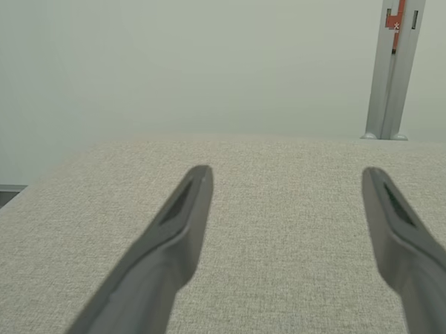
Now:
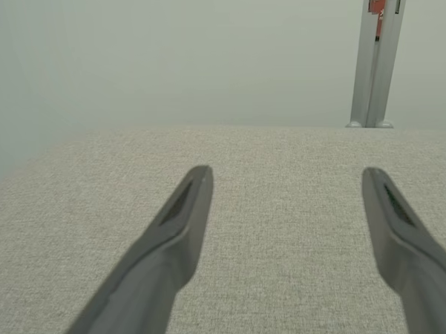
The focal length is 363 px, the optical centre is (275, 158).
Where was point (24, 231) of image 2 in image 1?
[61, 230]
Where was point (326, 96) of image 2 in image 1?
[342, 107]
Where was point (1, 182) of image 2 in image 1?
[35, 184]
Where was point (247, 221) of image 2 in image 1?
[272, 226]
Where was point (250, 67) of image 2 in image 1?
[269, 79]
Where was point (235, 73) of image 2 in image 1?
[254, 84]
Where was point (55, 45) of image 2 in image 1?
[82, 54]
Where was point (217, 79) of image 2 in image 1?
[237, 89]
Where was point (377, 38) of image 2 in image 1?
[393, 52]
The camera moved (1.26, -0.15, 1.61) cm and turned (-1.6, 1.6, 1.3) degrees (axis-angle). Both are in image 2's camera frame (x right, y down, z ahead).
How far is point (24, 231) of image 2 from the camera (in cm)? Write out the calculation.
Match in image 1: (61, 230)
Lens distortion: too large to triangulate
Estimated depth ≈ 29.2 cm
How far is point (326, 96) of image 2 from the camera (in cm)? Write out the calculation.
Match in image 1: (342, 107)
Lens distortion: small
Without the rotation = (342, 107) rotated by (1.6, -1.6, -1.3) degrees = (331, 95)
Shift in x = 331 − 326 = 5 px, too small to triangulate
Estimated depth ≈ 76.1 cm
